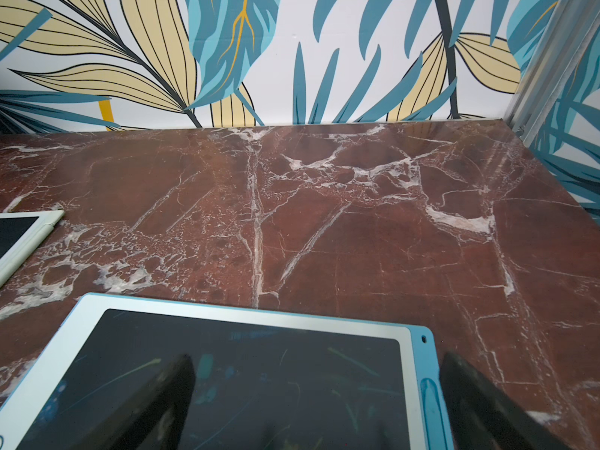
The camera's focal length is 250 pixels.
What vertical offset, in the gripper frame, lies between the tablet seen at <322, 386> and the gripper's approach axis? Down: 7.7 centimeters
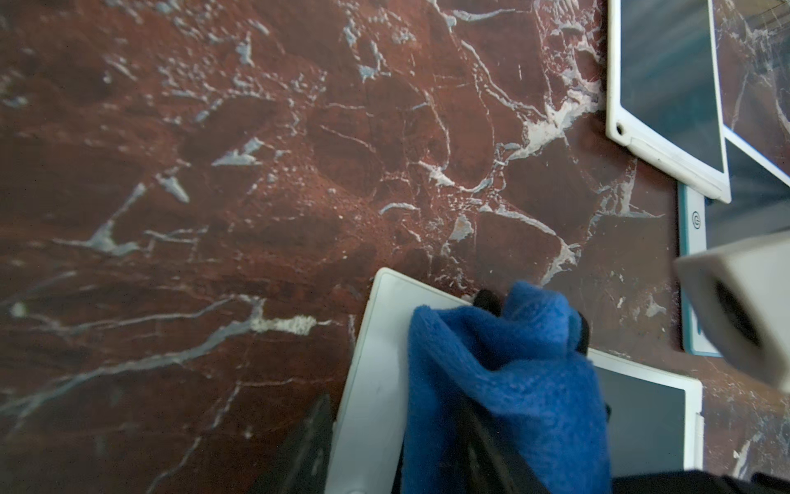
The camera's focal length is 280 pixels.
What vertical offset, in the gripper frame, lies between the white-framed tablet seen at <665, 120> and the gripper's approach axis? Up: 7.4 centimeters
